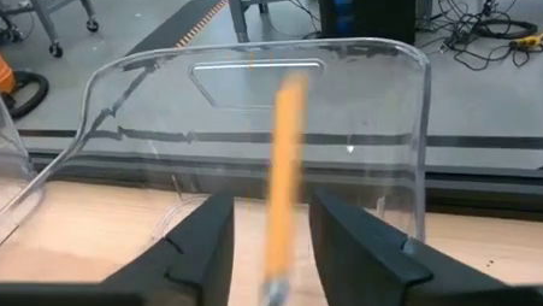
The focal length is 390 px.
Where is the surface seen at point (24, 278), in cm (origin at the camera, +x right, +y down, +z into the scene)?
(-16.2, 8.3, 24.4)

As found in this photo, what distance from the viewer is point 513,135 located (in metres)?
1.577

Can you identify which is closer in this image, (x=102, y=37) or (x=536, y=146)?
(x=536, y=146)

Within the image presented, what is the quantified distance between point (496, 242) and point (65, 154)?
0.309m

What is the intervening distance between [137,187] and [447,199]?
214mm

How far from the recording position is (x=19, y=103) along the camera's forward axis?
95.25 inches

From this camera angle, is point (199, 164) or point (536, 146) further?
point (536, 146)

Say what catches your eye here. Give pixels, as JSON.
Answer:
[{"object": "orange-handled spoon", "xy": [285, 152]}]

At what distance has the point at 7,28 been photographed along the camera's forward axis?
136.38 inches

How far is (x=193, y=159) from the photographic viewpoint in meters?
0.280

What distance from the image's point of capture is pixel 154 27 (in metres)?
3.243

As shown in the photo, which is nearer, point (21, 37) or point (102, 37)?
point (102, 37)

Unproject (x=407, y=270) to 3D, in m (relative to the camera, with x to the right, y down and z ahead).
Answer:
(0.021, 0.019, 0.065)

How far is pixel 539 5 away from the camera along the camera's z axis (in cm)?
235.1

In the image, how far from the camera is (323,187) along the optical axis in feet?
0.824

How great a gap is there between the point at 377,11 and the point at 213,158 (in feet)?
6.986

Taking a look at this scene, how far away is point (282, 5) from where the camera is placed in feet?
10.527

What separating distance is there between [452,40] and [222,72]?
7.624ft
